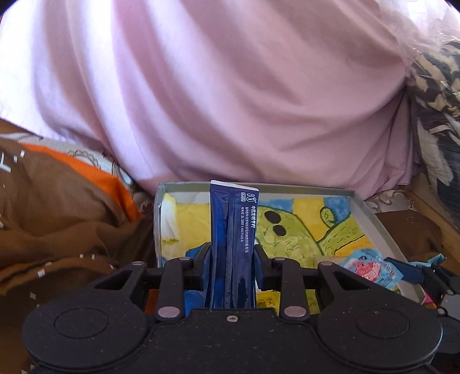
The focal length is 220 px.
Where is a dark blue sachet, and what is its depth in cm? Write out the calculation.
Pixel: (233, 230)
Edge pixels: (211, 244), (254, 246)
Span in pixels = √((254 - 211)² + (246 - 244)²) = 43 px
Actual span ≈ 2.6 cm
Depth = focal length · actual span / span in pixels = 220 · 2.6 / 43 = 13.3 cm
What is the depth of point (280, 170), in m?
0.299
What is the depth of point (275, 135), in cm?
28.7
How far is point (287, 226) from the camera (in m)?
0.292
